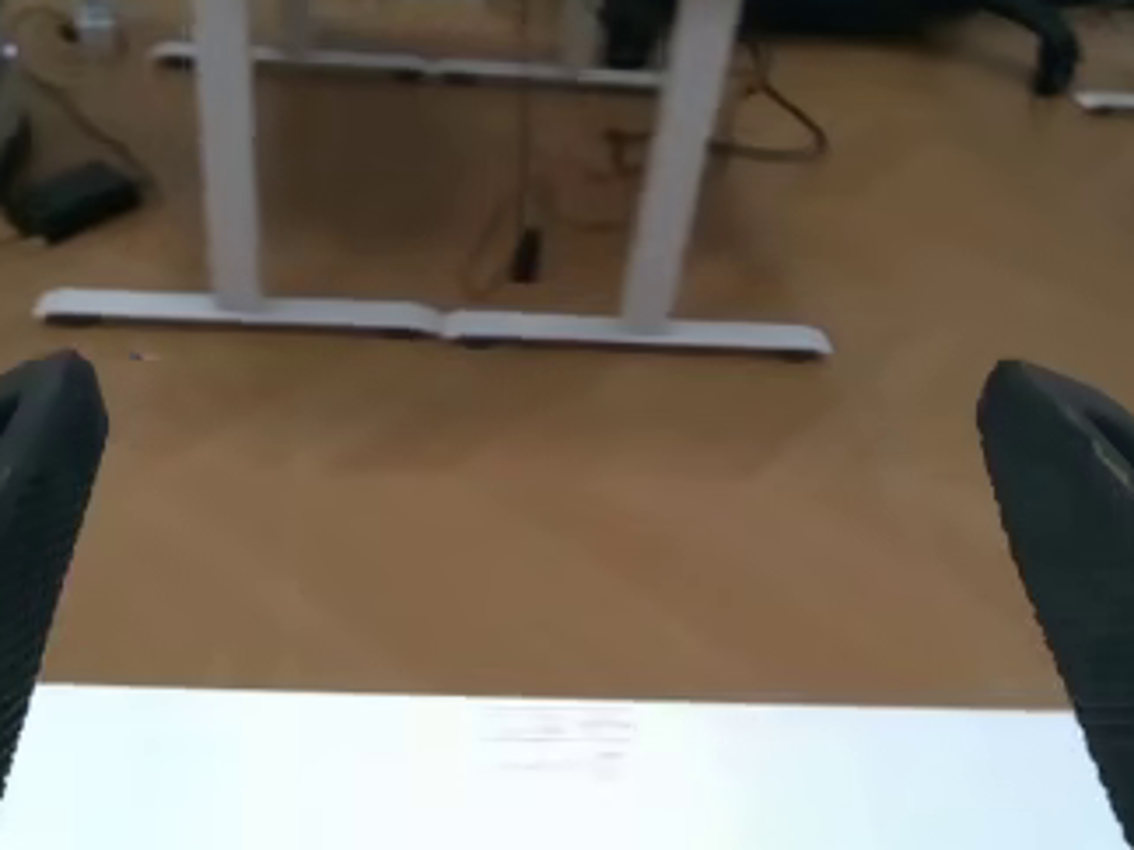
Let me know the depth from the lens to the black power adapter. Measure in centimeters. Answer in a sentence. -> By my estimate, the black power adapter is 181.8cm from the camera.
